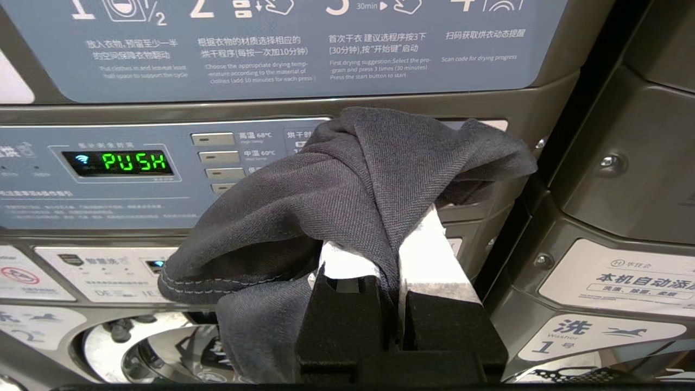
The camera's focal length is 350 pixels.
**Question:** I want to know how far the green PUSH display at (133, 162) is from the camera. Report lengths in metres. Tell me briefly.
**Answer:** In camera coordinates, the green PUSH display at (133, 162) has a depth of 0.243 m.

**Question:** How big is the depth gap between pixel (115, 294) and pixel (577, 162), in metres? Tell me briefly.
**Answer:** Compared with pixel (577, 162), pixel (115, 294) is farther from the lens by 0.089 m.

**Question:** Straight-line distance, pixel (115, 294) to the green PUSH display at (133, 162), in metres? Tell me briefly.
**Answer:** The real-world distance between pixel (115, 294) and the green PUSH display at (133, 162) is approximately 0.217 m.

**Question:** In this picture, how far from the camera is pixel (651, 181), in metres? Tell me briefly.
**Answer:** Seen from the camera, pixel (651, 181) lies at a depth of 0.262 m.

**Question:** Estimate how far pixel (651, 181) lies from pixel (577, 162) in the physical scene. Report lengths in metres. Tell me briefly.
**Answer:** A straight line from pixel (577, 162) to pixel (651, 181) would be 0.049 m long.

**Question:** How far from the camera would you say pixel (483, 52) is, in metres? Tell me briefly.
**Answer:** The camera is separated from pixel (483, 52) by 0.199 m.

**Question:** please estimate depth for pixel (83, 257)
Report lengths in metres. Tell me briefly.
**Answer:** In this image, the depth of pixel (83, 257) is roughly 0.329 m.

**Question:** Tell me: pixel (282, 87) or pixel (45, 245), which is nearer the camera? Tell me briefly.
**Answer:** Of pixel (282, 87) and pixel (45, 245), the one in front from the camera's view is pixel (282, 87).

